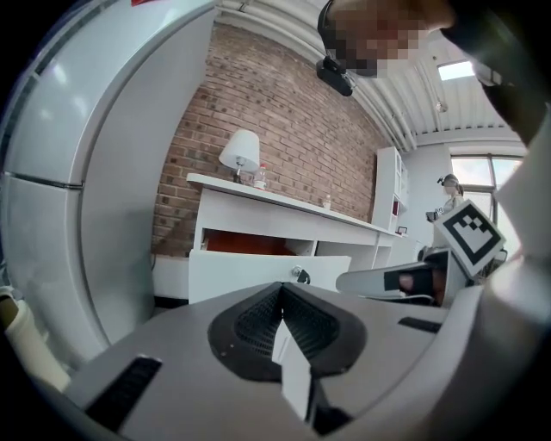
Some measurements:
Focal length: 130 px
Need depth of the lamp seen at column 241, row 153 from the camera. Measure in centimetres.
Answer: 53.5
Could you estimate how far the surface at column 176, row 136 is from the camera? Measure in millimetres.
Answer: 560
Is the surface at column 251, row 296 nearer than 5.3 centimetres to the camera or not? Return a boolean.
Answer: false
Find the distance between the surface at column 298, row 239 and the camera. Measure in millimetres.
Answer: 445
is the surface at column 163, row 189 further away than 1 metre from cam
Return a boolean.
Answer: false
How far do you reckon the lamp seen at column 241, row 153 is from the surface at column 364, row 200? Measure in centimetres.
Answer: 152.7
